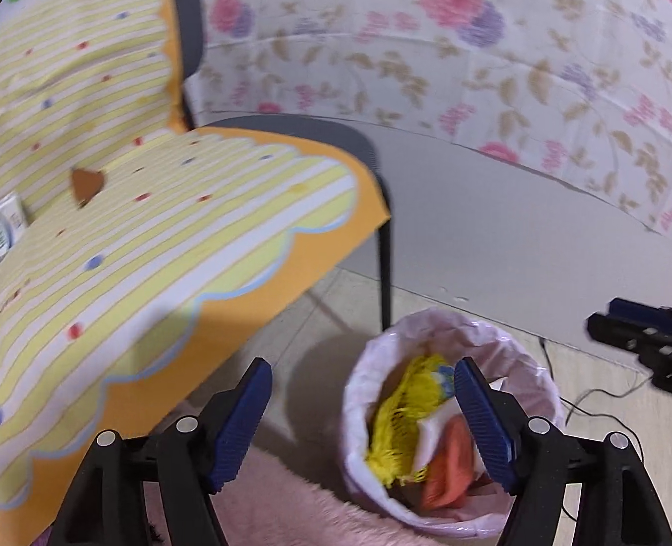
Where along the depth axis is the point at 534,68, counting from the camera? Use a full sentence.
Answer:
The z-distance from the camera to the point at 534,68 is 33.2 cm.
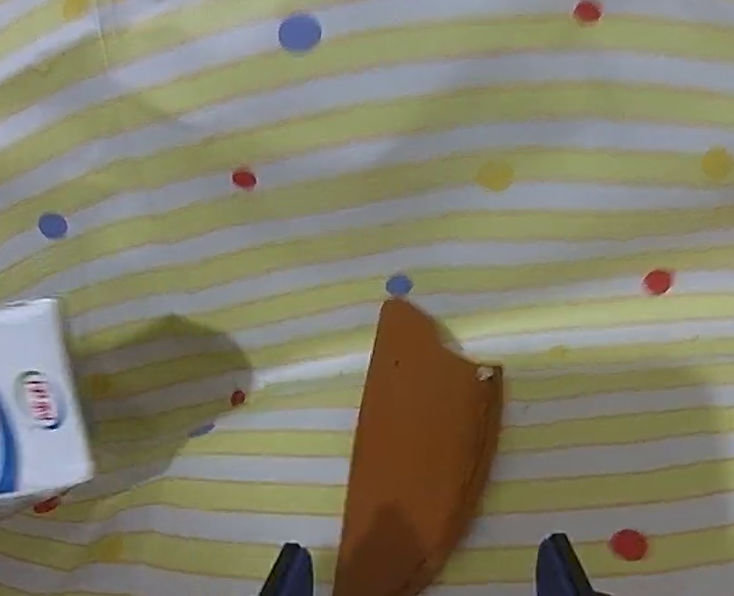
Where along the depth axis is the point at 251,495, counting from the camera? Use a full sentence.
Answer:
The z-distance from the camera to the point at 251,495 is 19.2 cm.
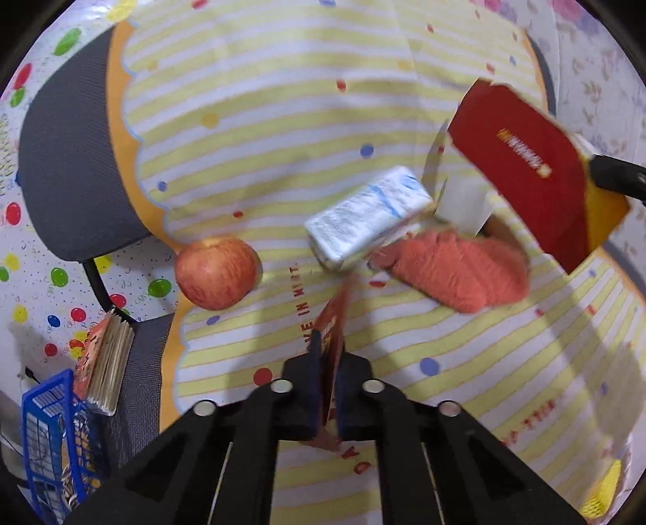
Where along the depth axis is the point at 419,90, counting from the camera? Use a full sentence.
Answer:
The z-distance from the camera to the point at 419,90 is 18.2 cm.
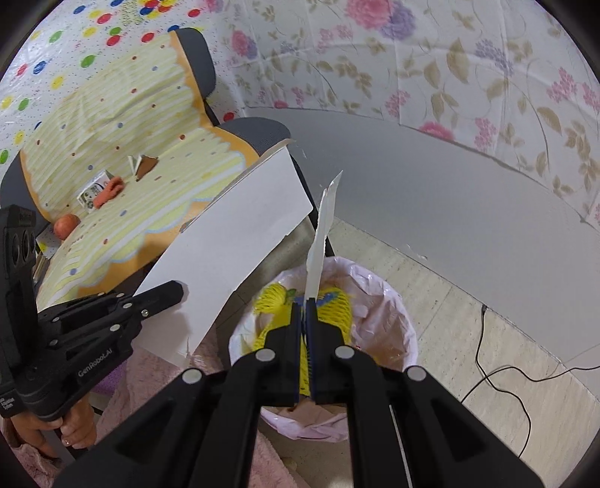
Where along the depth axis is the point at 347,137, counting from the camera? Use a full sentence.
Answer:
The z-distance from the camera to the point at 347,137 is 54.6 cm.
